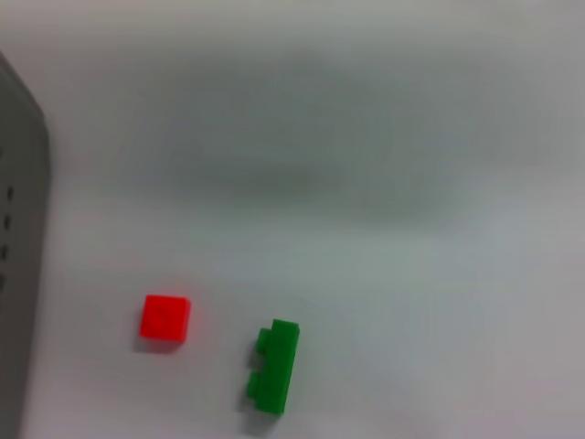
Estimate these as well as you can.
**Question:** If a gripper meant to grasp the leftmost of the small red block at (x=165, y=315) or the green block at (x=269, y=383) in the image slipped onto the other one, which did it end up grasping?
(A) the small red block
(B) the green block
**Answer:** B

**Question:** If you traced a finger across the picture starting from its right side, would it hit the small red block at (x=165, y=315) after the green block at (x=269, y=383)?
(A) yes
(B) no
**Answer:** A

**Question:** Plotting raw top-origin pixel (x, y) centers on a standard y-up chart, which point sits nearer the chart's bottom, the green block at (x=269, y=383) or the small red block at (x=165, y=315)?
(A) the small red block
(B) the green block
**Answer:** A

